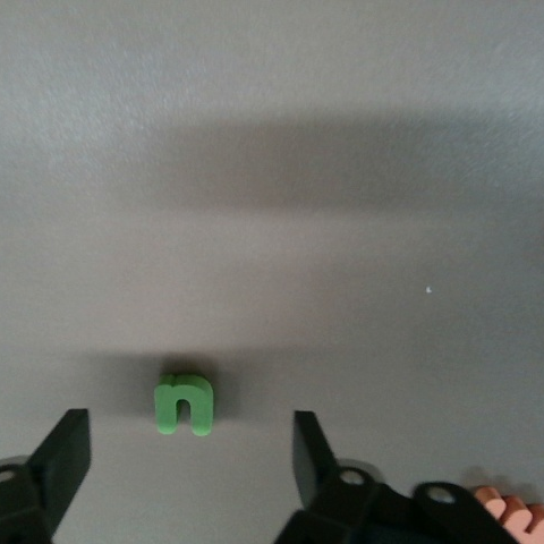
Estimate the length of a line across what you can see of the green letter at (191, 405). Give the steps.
True span ≈ 2.4 cm
Endpoints: (155, 405), (213, 405)
Span in pixels = 213 − 155 = 58 px
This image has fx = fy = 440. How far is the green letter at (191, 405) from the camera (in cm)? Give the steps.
Distance = focal length × true span ÷ span in pixels = 440 × 2.4 ÷ 58 = 18.2 cm
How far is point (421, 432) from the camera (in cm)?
18.2
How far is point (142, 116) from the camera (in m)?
0.15
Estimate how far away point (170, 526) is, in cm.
20.7
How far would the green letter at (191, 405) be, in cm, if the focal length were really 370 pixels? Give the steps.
Distance = focal length × true span ÷ span in pixels = 370 × 2.4 ÷ 58 = 15.3 cm
